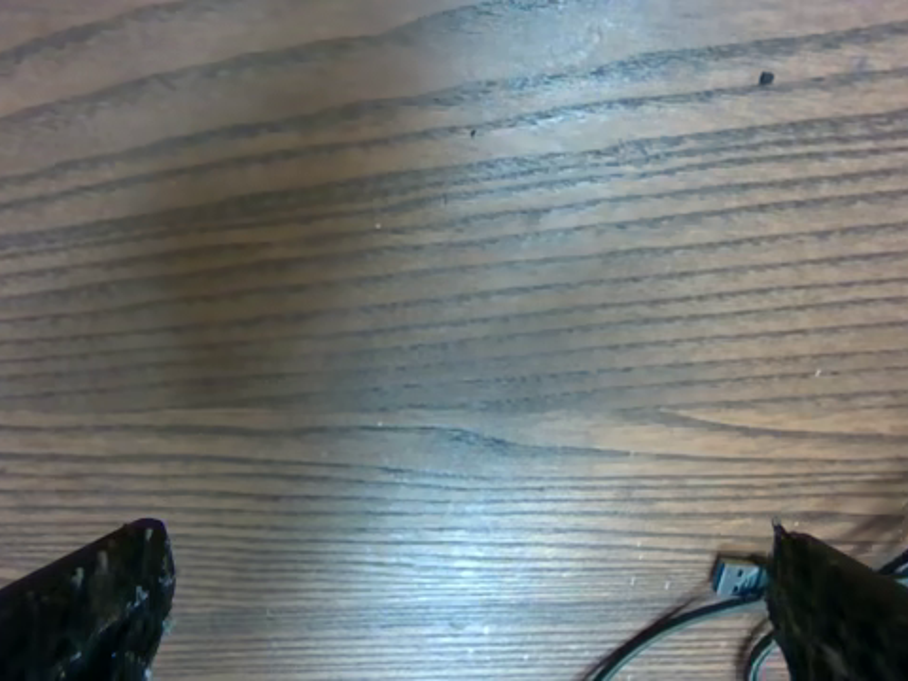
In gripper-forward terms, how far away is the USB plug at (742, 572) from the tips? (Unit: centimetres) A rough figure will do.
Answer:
9
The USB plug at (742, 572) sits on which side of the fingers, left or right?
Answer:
right
